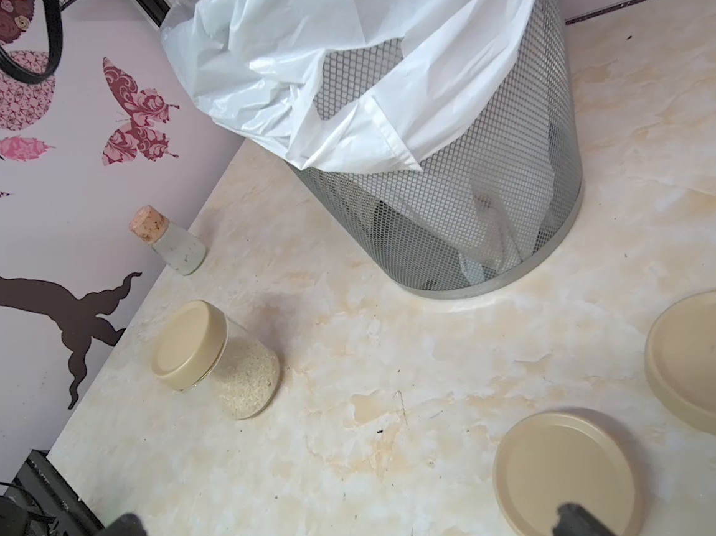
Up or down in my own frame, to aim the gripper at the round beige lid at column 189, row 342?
down
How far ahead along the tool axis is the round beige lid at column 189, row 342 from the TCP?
around 0.269 meters
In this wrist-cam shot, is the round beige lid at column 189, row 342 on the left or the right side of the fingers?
left
